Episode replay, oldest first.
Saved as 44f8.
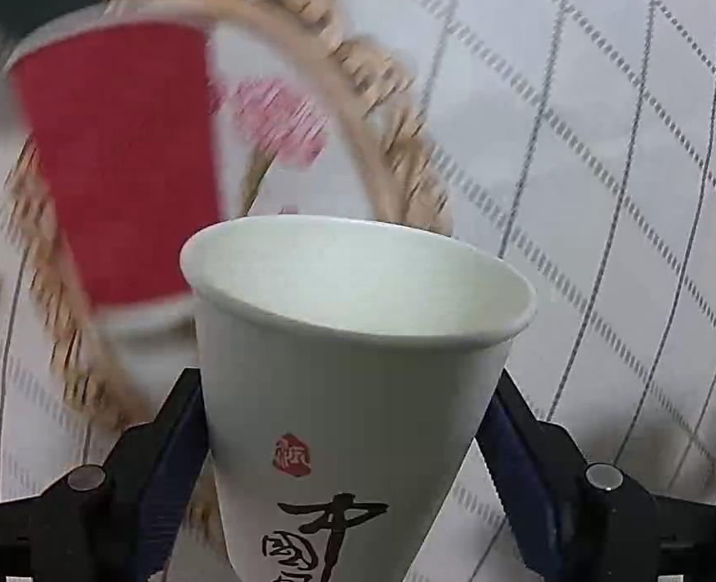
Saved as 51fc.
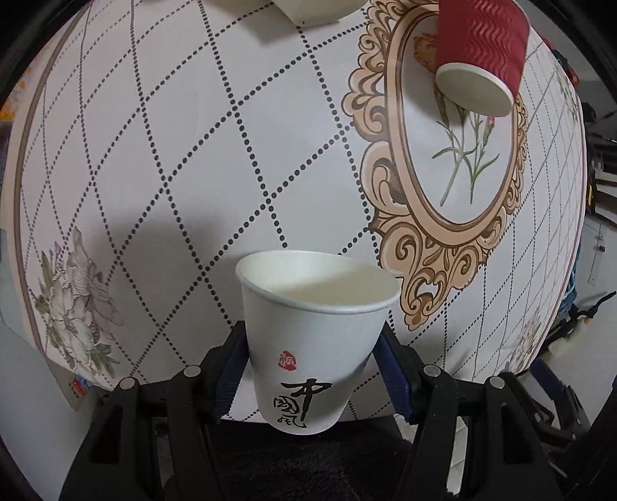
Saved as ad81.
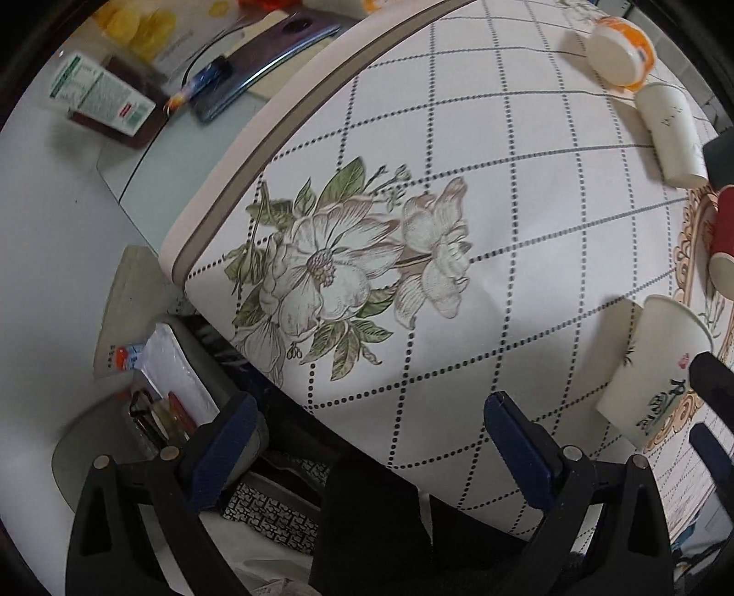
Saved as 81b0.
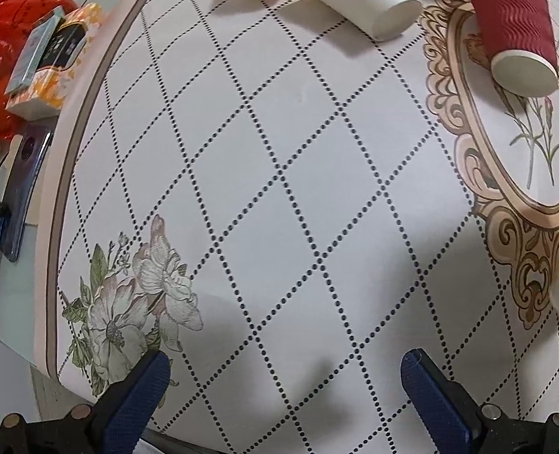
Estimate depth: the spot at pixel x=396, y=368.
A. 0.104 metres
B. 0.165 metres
B
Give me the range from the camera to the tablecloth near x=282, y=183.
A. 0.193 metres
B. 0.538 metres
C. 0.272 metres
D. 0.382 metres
A
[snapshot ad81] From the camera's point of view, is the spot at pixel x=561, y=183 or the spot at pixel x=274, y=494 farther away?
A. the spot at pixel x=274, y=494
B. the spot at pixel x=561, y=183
A
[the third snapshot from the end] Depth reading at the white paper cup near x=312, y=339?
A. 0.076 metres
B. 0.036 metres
A
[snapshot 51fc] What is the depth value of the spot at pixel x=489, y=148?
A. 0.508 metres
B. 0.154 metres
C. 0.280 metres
B
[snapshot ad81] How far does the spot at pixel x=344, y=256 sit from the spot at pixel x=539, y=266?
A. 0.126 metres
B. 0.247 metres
A
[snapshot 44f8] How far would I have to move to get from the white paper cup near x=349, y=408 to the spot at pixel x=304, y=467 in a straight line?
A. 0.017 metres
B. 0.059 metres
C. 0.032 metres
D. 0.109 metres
A
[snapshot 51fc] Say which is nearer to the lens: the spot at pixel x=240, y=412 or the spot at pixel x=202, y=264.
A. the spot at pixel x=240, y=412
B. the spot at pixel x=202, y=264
B
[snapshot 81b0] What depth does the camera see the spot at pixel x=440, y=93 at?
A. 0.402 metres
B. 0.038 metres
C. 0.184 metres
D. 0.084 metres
C
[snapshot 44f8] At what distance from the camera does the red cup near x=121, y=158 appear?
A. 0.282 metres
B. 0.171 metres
B
